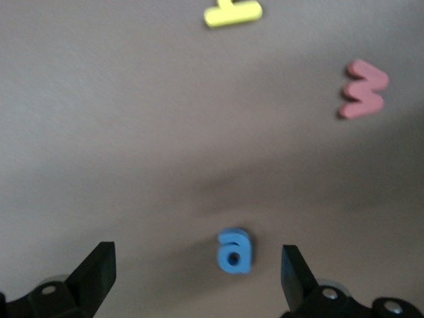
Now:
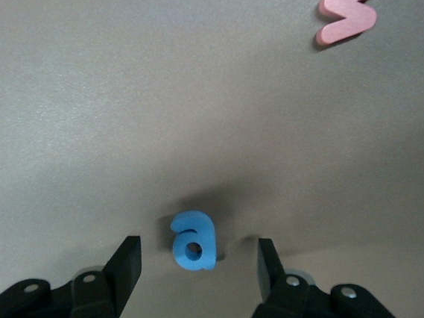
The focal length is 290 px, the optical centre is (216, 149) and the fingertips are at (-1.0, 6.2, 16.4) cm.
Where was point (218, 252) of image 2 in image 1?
[252, 259]
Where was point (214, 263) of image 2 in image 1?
[249, 268]
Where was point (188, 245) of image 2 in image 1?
[230, 254]
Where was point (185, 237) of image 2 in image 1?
[228, 248]
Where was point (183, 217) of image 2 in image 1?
[228, 233]
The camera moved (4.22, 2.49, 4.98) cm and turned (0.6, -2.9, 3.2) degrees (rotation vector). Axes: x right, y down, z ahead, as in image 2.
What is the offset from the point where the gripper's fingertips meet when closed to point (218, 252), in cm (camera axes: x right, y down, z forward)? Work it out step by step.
In image 1: (252, 259)
Lens distortion: small
Without the rotation = (252, 259) rotated by (-0.6, 2.9, -3.2) degrees = (273, 261)
Disparity in x = 273 - 218 = 55 px
Pixels from centre = 273 - 216 = 57 px
Depth = (focal length * move right - pixels from centre * move ahead) / disparity = (290 * 4.22 - 57 * 4.98) / 55 = (1223.8 - 283.86) / 55 = 939.94 / 55 = 17.1 cm
Right of the camera = (x - centre x) * depth / focal length = (218 - 216) * 17.1 / 290 = 0.1 cm
Down from the camera = (y - centre y) * depth / focal length = (252 - 149) * 17.1 / 290 = 6.1 cm
Offset = (right, down, depth) - fingertips = (0.1, 6.1, 17.1) - (-1.0, 6.2, 16.4) = (1.1, -0.1, 0.7) cm
Between the fingers? maybe
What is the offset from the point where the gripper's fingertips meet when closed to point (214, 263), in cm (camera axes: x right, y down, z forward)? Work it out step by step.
In image 1: (249, 268)
Lens distortion: small
Without the rotation = (249, 268) rotated by (-0.6, 2.9, -3.2) degrees = (271, 270)
Disparity in x = 271 - 214 = 57 px
Pixels from centre = 271 - 216 = 55 px
Depth = (focal length * move right - pixels from centre * move ahead) / disparity = (290 * 4.22 - 55 * 4.98) / 57 = (1223.8 - 273.9) / 57 = 949.9 / 57 = 16.7 cm
Right of the camera = (x - centre x) * depth / focal length = (214 - 216) * 16.7 / 290 = -0.1 cm
Down from the camera = (y - centre y) * depth / focal length = (263 - 149) * 16.7 / 290 = 6.6 cm
Offset = (right, down, depth) - fingertips = (-0.1, 6.6, 16.7) - (-1.0, 6.2, 16.4) = (0.9, 0.4, 0.3) cm
Between the fingers? yes
